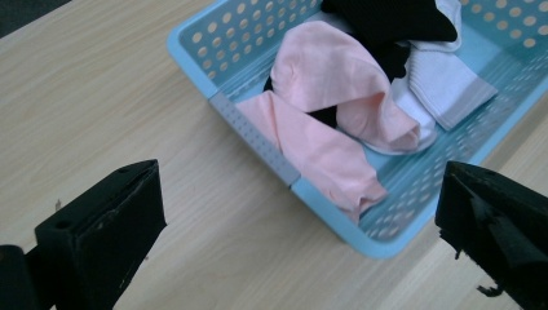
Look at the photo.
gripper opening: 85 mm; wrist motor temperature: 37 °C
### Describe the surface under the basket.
The basket is on a pale surface with a wood grain pattern.

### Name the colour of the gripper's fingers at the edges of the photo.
The gripper's fingers are black.

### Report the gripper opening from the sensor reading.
The gripper opening is 85 mm.

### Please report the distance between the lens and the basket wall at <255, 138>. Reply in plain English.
It's 17.6 centimetres away.

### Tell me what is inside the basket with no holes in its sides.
The basket does have holes; it holds socks.

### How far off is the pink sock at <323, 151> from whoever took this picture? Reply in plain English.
It's about 24.5 centimetres away.

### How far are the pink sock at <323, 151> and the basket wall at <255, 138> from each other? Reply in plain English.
Straight line: 8.9 centimetres.

